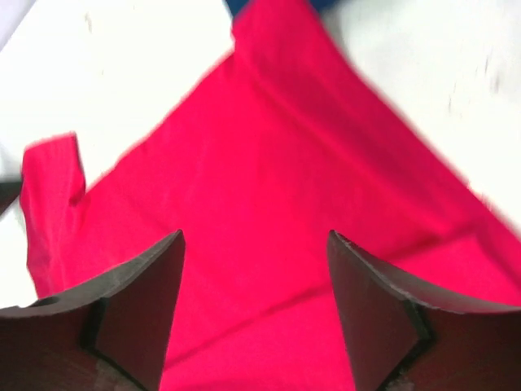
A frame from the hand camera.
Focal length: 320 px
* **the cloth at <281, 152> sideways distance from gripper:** Right: 2.2 centimeters.
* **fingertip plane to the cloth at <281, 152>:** 13.1 centimeters.
